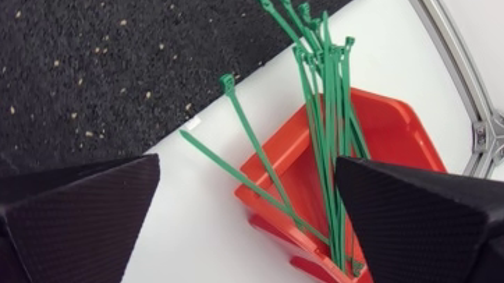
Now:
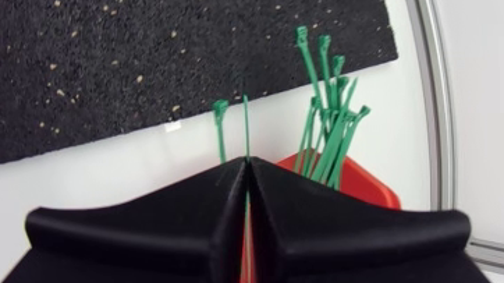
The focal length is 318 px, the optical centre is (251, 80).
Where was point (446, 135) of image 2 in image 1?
[450, 37]
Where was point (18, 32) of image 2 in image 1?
[35, 100]
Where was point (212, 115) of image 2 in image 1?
[224, 98]
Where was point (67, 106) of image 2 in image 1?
[99, 143]
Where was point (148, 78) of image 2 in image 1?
[155, 91]
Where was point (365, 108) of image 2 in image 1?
[349, 38]
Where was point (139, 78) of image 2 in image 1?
[148, 94]
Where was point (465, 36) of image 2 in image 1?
out of view
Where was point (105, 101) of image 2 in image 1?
[127, 125]
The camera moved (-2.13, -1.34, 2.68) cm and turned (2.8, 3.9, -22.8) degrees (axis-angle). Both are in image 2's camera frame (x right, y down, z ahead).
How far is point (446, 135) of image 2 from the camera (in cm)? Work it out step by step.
Match in image 1: (450, 37)
Lens distortion: too large to triangulate
Depth by eye ≈ 44.2 cm
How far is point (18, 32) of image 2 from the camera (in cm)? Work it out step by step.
Match in image 1: (35, 100)
Lens distortion: too large to triangulate
Depth by eye ≈ 19.2 cm
